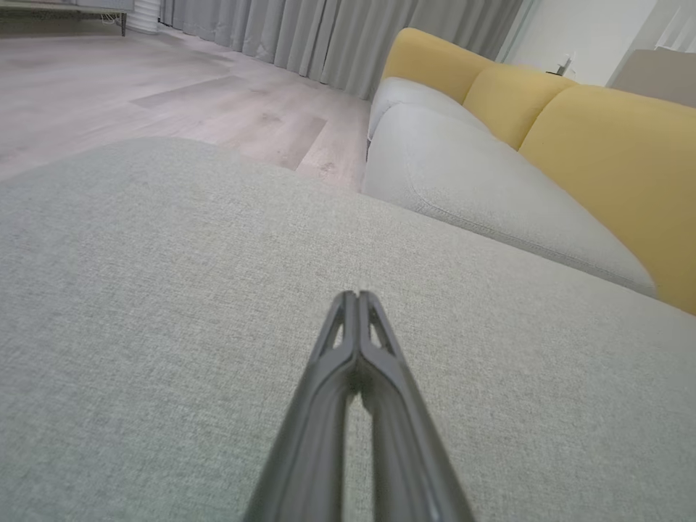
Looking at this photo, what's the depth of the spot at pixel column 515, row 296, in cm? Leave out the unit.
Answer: 30.8
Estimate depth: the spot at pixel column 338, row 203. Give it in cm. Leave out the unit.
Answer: 37.2
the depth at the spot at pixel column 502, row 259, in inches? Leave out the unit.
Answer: 15.0
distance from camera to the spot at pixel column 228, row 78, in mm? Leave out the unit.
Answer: 2304
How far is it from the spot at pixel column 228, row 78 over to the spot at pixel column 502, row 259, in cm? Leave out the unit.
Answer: 243.4
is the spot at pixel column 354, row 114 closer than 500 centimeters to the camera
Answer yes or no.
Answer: Yes.
